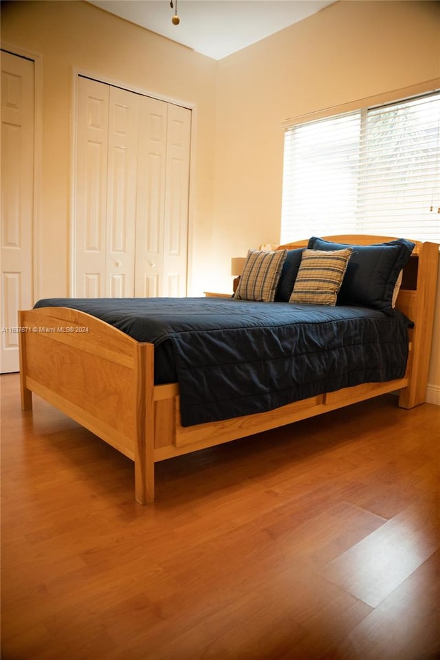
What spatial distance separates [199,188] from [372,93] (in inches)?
72.1

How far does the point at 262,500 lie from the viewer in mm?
1764

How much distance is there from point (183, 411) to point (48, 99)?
3022 millimetres

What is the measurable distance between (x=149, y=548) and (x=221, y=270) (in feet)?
11.6

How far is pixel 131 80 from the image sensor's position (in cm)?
404

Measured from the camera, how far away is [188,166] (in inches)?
178

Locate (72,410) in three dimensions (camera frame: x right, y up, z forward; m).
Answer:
(-0.67, -0.37, 2.18)

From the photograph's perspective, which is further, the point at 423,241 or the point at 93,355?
the point at 423,241

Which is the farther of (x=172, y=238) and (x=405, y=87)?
(x=172, y=238)

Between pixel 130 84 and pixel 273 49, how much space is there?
1.25m

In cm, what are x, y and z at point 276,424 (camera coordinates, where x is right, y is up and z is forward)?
(26, -43, 214)

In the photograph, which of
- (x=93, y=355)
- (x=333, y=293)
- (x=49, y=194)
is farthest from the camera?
(x=49, y=194)

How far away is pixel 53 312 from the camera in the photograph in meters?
2.33

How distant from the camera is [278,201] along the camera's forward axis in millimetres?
4098

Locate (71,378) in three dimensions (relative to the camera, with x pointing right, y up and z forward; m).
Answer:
(-0.68, -0.22, 2.18)

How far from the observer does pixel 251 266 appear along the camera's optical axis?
330 centimetres

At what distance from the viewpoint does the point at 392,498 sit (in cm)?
181

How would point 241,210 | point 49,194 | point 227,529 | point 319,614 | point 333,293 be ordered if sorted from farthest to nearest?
point 241,210 > point 49,194 > point 333,293 > point 227,529 > point 319,614

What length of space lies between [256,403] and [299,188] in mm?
2512

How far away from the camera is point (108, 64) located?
12.8 ft

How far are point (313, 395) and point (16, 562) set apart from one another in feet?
4.61

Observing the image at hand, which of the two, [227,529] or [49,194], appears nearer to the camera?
[227,529]

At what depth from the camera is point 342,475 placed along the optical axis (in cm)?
200
